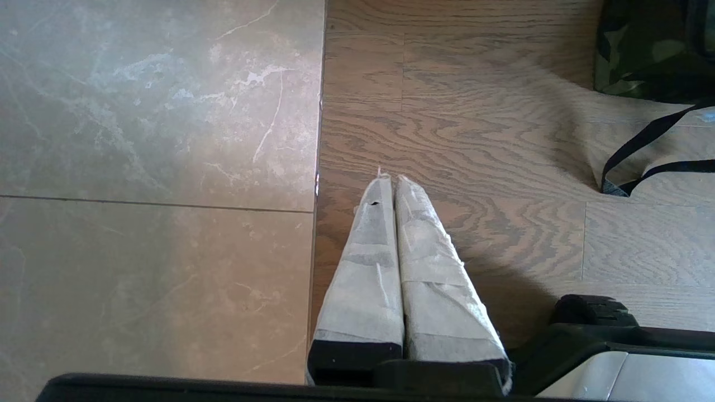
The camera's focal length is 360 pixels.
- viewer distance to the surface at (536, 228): 582 millimeters.
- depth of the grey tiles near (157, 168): 578 millimeters.
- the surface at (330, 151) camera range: 581 millimeters.
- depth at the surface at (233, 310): 575 millimeters.
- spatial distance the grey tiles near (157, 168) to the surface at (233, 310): 261 millimeters.
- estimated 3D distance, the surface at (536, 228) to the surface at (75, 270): 758 millimeters.
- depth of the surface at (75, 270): 586 millimeters.
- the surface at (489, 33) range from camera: 579 millimeters.
